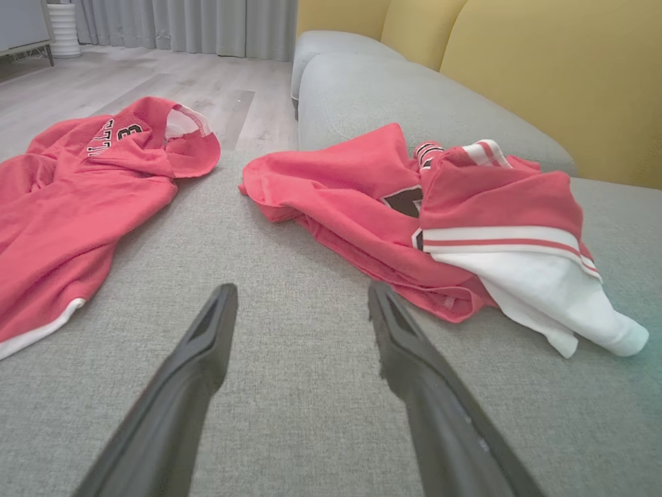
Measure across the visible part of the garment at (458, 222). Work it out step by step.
Real span ~ 11.4 cm
Opposite edges: (421, 307), (495, 143)
Apparent span = sqrt((495 - 421)**2 + (307 - 143)**2) = 180 px
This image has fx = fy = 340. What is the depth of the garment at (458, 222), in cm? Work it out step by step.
Depth = focal length * real span / apparent span = 340 * 11.4 / 180 = 21.5 cm
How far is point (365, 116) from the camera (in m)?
0.70
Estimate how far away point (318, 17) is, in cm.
246.1
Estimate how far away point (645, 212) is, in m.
0.39
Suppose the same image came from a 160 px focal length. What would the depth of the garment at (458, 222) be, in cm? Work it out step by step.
Depth = focal length * real span / apparent span = 160 * 11.4 / 180 = 10.1 cm
